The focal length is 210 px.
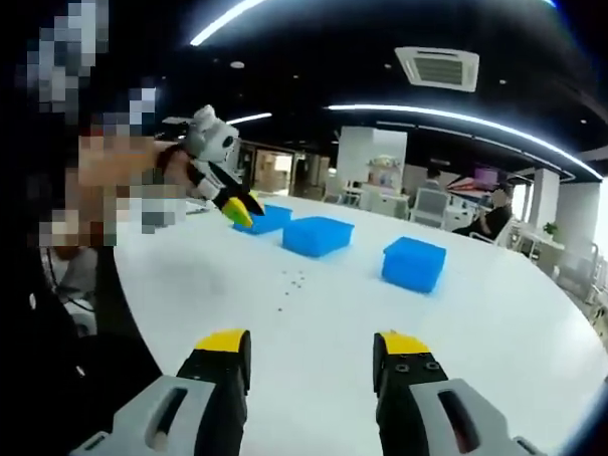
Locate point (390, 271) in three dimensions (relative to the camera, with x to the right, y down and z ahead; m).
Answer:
(0.163, 0.083, 0.371)

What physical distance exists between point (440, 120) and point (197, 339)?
4.950 m

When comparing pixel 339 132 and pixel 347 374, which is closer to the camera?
pixel 347 374

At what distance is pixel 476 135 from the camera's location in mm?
3216

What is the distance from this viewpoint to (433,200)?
2.323 metres

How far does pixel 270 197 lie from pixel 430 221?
214.5cm

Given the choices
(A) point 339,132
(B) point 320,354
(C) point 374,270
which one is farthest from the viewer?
(A) point 339,132

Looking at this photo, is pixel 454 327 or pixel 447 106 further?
pixel 447 106

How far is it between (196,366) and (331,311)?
0.233m

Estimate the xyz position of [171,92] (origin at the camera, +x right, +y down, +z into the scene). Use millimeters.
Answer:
(-2796, -2828, 3080)

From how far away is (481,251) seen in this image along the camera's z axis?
629 mm

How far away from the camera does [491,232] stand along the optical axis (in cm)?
153.4

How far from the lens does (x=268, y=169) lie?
466.5 cm

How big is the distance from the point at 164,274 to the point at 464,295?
1.853 ft

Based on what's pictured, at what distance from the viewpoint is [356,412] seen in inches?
4.87

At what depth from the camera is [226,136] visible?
0.289m

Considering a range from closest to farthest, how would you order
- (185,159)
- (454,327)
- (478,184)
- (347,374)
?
1. (347,374)
2. (454,327)
3. (185,159)
4. (478,184)

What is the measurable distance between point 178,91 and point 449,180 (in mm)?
6200

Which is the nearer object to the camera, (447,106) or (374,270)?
(374,270)

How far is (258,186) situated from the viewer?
4782 mm

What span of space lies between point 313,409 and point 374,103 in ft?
14.087

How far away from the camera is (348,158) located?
4370mm

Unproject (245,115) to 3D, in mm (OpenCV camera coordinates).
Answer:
(-1410, -2701, 4402)
